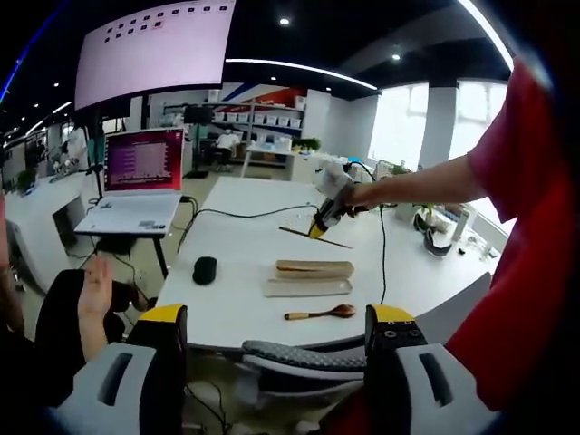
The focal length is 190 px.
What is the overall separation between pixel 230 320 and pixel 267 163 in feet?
16.531

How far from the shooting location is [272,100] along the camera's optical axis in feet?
17.236

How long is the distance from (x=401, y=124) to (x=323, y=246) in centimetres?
388.8

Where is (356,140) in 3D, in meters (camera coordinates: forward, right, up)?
(5.014, 2.126, 2.308)

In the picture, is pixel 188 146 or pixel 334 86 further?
pixel 334 86

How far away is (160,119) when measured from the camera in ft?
13.824

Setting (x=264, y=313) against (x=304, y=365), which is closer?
(x=304, y=365)

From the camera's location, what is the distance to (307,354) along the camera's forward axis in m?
0.104

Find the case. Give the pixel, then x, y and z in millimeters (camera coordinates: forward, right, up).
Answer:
(314, 269), at (538, 86, -145)

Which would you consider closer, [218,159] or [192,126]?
[192,126]

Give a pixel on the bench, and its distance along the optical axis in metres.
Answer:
(235, 263), 0.535 metres

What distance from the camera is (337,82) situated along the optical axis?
4532mm

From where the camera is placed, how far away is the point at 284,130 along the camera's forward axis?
5589 millimetres

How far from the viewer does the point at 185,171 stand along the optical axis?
12.737 feet

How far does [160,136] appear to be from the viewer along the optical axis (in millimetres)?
543

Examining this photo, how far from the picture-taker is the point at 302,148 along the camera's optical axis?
358.3 cm

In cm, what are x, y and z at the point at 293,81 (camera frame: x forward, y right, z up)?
(493.3, 28.4, 439.4)

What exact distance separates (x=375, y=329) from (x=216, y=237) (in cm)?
62.2

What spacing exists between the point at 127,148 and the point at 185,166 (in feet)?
12.633

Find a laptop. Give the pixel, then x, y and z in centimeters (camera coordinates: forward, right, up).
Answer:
(140,177), at (55.5, -53.4, 15.8)
